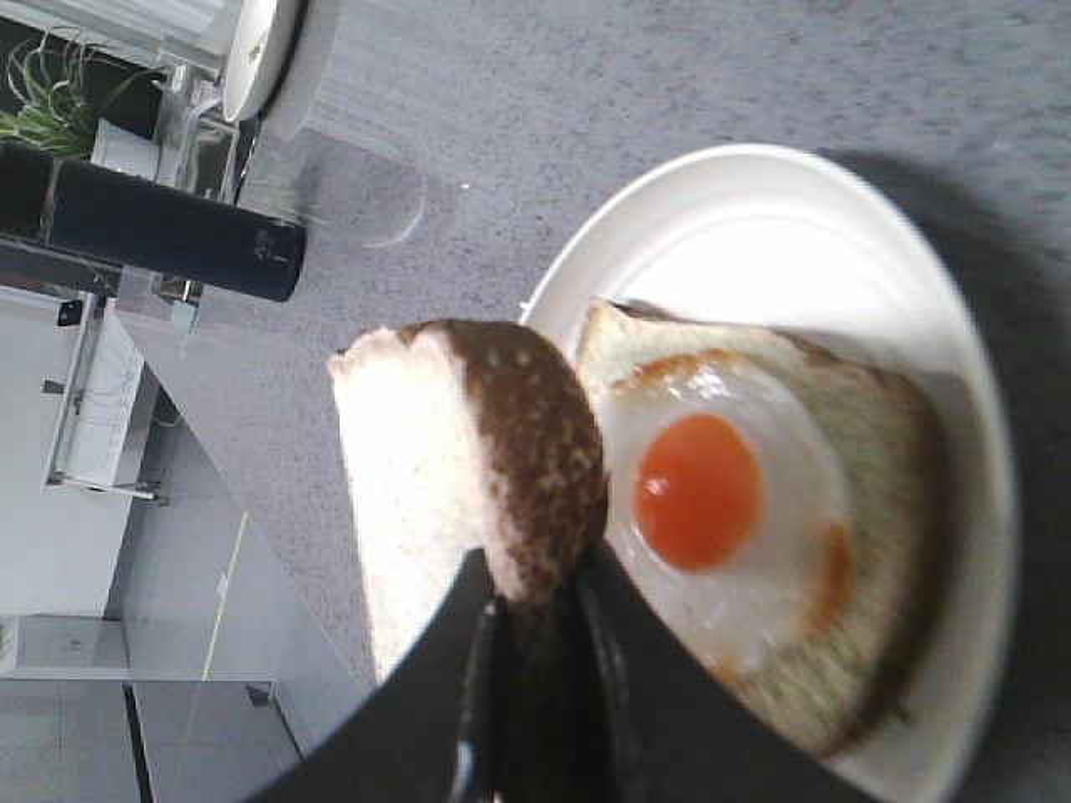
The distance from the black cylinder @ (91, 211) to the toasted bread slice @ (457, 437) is 24 inches.
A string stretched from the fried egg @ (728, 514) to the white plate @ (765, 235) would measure 3 inches.
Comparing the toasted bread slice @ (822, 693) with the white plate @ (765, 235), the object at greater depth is the white plate.
